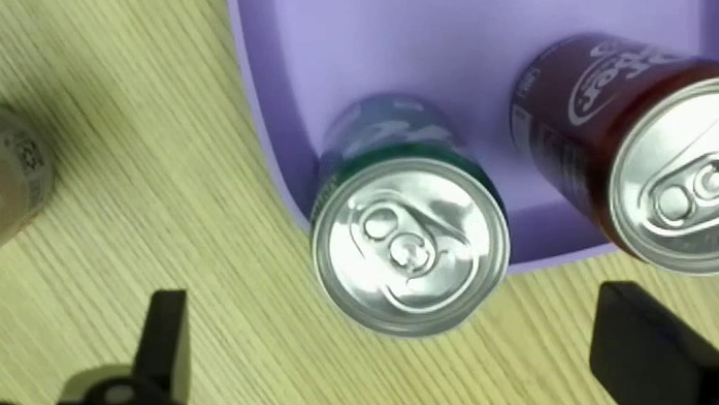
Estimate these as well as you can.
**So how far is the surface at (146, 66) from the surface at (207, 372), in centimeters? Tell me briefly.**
Looks like 14.1cm.

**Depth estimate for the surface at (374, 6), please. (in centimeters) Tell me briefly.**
Close to 30.0cm.

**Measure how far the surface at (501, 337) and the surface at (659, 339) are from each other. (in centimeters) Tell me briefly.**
Straight line: 20.5cm.

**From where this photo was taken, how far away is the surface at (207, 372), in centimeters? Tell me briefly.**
34.1cm or so.

